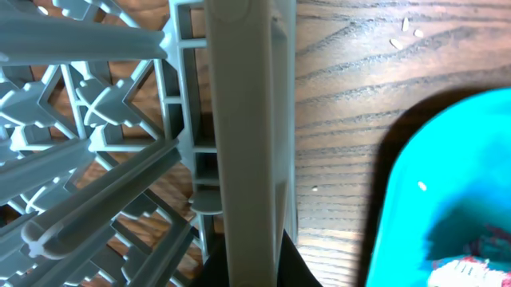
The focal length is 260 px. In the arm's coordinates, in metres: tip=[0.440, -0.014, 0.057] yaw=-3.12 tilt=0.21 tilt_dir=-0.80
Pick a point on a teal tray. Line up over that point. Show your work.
Teal tray: at (447, 175)
Going straight down, the gripper lands at: (269, 170)
Error right in the picture ≈ 0.095 m
Error up in the picture ≈ 0.006 m
Picture right, in the arm's axes = (cos(yaw), sin(yaw)) = (cos(-3.12), sin(-3.12)) = (-1.000, -0.022)
Picture up, in the arm's axes = (-sin(yaw), cos(yaw)) = (0.022, -1.000)
Move = error right · picture right + error up · picture up = 0.095 · (-1.000, -0.022) + 0.006 · (0.022, -1.000) = (-0.095, -0.008) m
Goal = tip + move = (0.440, -0.014) + (-0.095, -0.008) = (0.345, -0.022) m
Distance to move = √((-0.095)² + (-0.008)²) = 0.095 m
Already lined up (within 0.02 m)? 0.095 ≥ 0.02, so no
